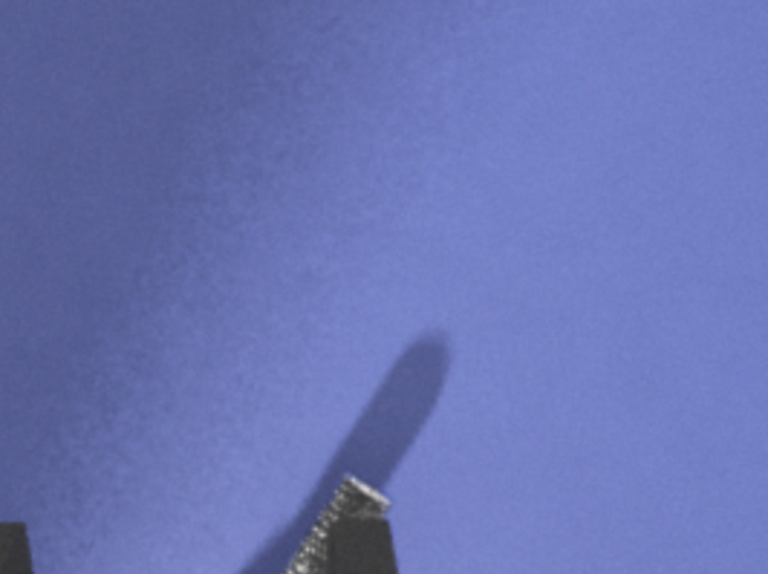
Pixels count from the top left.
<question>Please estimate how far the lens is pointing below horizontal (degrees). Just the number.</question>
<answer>82</answer>
